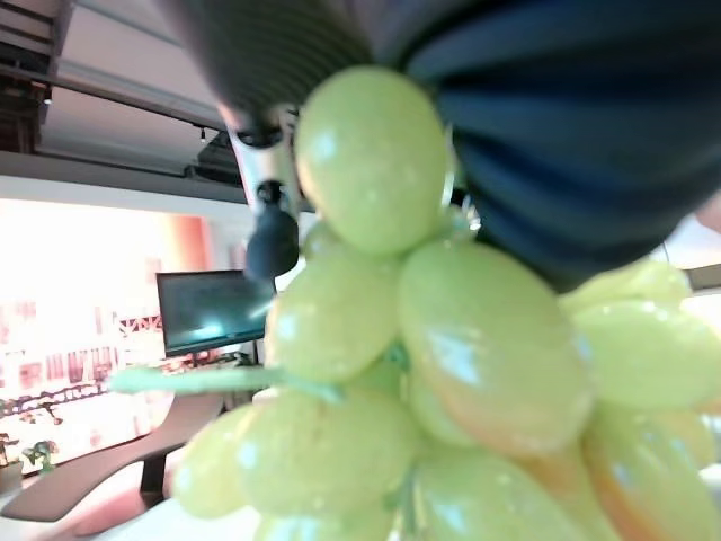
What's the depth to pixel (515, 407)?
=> About 1.8 inches.
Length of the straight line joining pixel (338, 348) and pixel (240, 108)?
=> About 1.9 inches.
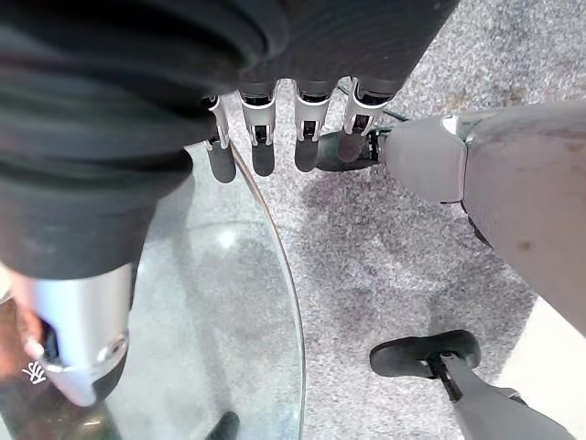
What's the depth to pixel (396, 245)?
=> About 21.9 inches.
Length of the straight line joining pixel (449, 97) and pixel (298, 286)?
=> About 17.0 inches.
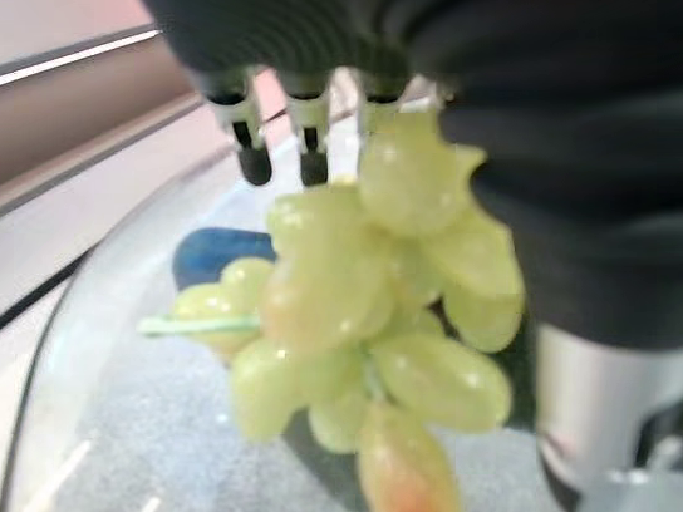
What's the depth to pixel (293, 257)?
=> About 4.2 inches.
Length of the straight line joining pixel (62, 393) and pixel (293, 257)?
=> About 8.3 inches.
